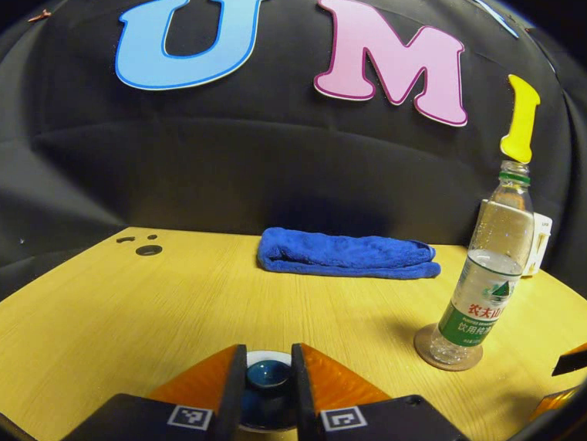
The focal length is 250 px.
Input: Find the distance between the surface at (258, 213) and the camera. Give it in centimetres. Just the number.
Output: 51.7
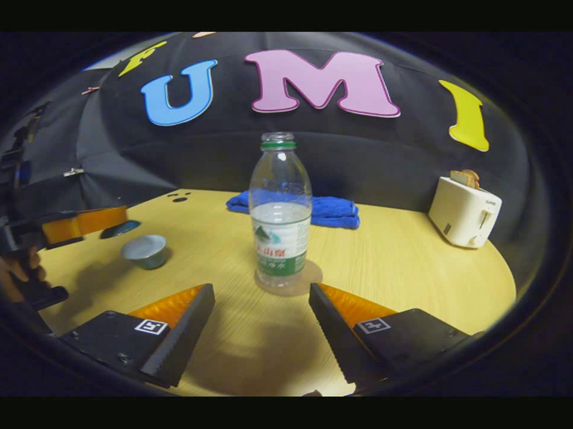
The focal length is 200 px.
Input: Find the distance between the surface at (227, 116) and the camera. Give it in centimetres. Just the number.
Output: 44.3
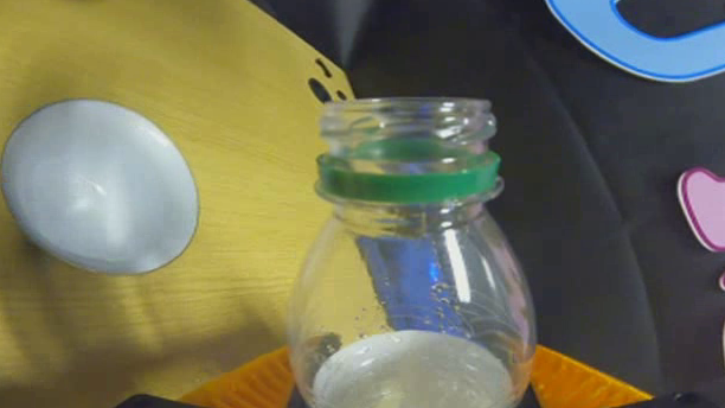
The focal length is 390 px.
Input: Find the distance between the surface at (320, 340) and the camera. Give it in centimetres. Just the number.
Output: 8.8
